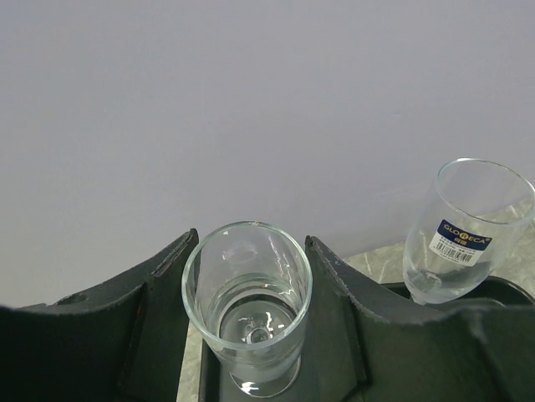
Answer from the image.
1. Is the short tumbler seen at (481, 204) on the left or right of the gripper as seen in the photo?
right
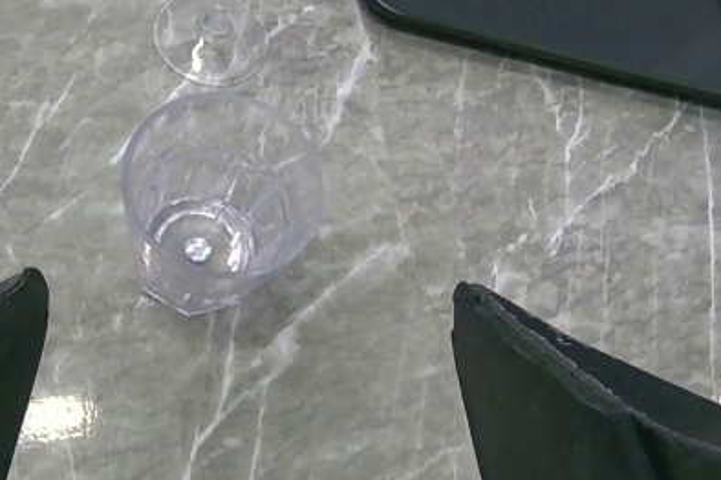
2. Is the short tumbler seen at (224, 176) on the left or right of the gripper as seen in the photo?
left
